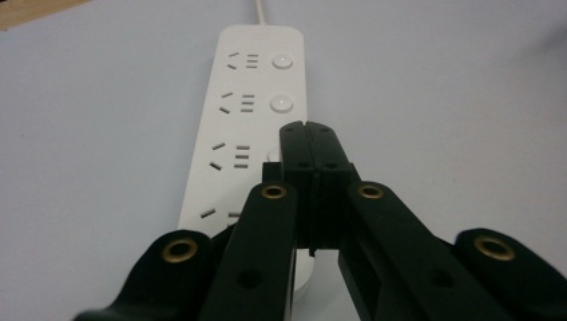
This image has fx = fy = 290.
Between the strip at pixel [257, 80] and the point at [258, 104], the distance is 2.3 centimeters.
Between the point at [230, 222] and the strip at pixel [257, 80], the one that comes first in depth is the point at [230, 222].
The camera's distance to the point at [94, 249] comes out to 16.5 centimeters.
Relative to the camera, the point at [343, 31] sits at a depth of 29.1 centimeters.
The point at [282, 175] lies at a distance from the point at [230, 222] of about 7.3 centimeters.
The segment joining the point at [547, 130] and the point at [94, 249] has a length of 33.1 centimeters.
Of the pair the point at [258, 104] and the point at [393, 211], the one farther out is the point at [258, 104].
The point at [547, 130] sits deeper in the scene than the point at [282, 175], by 14.1 centimeters.
